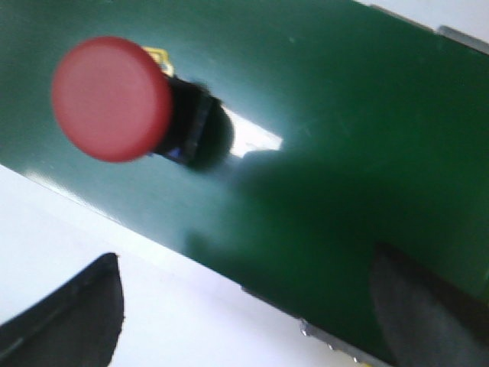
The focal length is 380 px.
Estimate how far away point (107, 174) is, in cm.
19.6
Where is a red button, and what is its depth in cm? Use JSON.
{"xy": [111, 95], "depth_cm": 11.5}
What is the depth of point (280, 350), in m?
0.260
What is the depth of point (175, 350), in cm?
26.7
